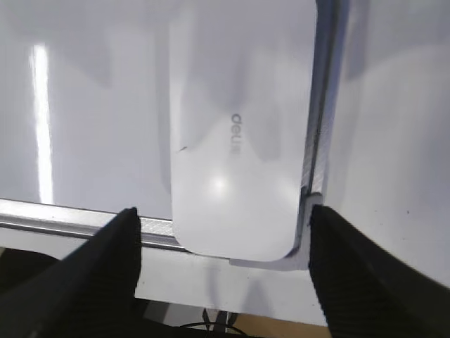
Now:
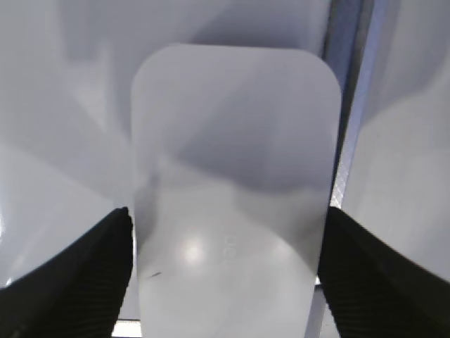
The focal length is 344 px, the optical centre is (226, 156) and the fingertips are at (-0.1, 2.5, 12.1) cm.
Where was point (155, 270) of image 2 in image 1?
[182, 145]
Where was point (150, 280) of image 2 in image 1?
[179, 153]
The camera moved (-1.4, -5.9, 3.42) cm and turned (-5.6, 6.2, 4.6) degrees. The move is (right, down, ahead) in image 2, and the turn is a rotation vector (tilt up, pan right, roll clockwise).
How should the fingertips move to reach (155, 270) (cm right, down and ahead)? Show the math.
In image 1: (182, 145)
Lens distortion: small
Corrected for the turn = (182, 145) rotated by (5.6, -6.2, -4.6) degrees = (141, 116)
Parallax in y = 116 - 270 = -154 px
Pixels from centre = 116 - 156 = -40 px
Depth = (focal length × move down - pixels from centre × move ahead) / parallax = (344 × (-5.9) - (-40) × 3.42) / (-154) = (-2029.6 - (-136.8)) / (-154) = -1892.8 / (-154) = 12.3 cm
Right of the camera = (x - centre x) × depth / focal length = (155 - 226) × 12.3 / 344 = -2.5 cm
Down from the camera = (y - centre y) × depth / focal length = (270 - 156) × 12.3 / 344 = 4.1 cm
Offset = (right, down, depth) - fingertips = (-2.5, 4.1, 12.3) - (-0.1, 2.5, 12.1) = (-2.4, 1.6, 0.2) cm
Is that point where the fingertips would close? maybe
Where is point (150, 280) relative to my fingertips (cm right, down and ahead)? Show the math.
In image 1: (179, 153)
Lens distortion: small
Corrected for the turn = (179, 153) rotated by (5.6, -6.2, -4.6) degrees = (139, 124)
Parallax in y = 124 - 280 = -156 px
Pixels from centre = 124 - 156 = -32 px
Depth = (focal length × move down - pixels from centre × move ahead) / parallax = (344 × (-5.9) - (-32) × 3.42) / (-156) = (-2029.6 - (-109.44)) / (-156) = -1920.16 / (-156) = 12.3 cm
Right of the camera = (x - centre x) × depth / focal length = (150 - 226) × 12.3 / 344 = -2.7 cm
Down from the camera = (y - centre y) × depth / focal length = (280 - 156) × 12.3 / 344 = 4.4 cm
Offset = (right, down, depth) - fingertips = (-2.7, 4.4, 12.3) - (-0.1, 2.5, 12.1) = (-2.6, 1.9, 0.2) cm
Is that point where the fingertips would close? maybe
